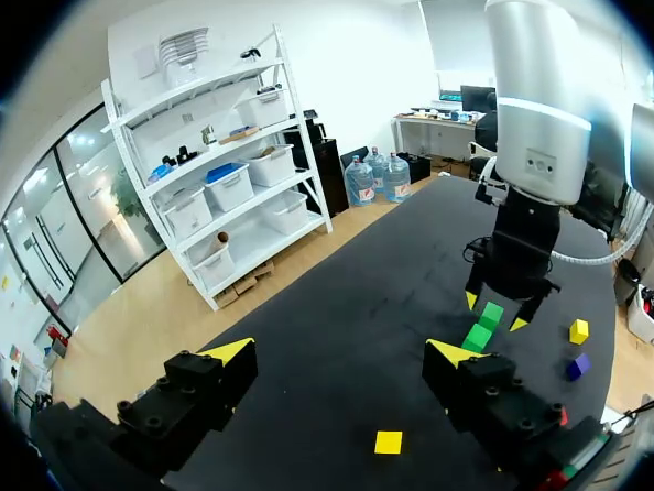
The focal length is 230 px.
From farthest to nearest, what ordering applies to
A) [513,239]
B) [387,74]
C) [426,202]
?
1. [387,74]
2. [426,202]
3. [513,239]

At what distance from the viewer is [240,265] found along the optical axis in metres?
1.567

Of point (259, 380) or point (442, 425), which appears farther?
point (259, 380)

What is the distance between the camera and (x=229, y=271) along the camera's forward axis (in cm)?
149.9

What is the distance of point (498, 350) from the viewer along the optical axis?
258 millimetres

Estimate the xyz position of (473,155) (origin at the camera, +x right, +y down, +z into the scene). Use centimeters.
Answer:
(113.9, -72.7, 145.8)

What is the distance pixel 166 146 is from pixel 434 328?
6.103 ft

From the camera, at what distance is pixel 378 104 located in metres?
2.357

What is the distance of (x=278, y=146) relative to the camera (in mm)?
1561

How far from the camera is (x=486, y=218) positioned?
20.72 inches

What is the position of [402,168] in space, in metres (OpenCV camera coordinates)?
(0.669, -0.696, 1.931)

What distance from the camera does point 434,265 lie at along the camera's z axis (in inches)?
17.32

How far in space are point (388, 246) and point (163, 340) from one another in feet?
5.940

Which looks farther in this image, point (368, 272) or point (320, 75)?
point (320, 75)

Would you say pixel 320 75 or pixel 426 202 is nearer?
pixel 426 202

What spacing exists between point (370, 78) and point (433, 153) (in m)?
1.493

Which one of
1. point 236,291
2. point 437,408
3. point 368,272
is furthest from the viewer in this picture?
point 236,291

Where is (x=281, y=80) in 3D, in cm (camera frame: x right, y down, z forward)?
(-40.1, -139.1, 157.0)

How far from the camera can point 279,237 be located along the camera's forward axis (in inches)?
68.73

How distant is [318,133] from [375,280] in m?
1.722

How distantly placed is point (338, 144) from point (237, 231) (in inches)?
53.21

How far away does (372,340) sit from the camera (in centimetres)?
34.3

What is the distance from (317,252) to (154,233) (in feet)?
7.828
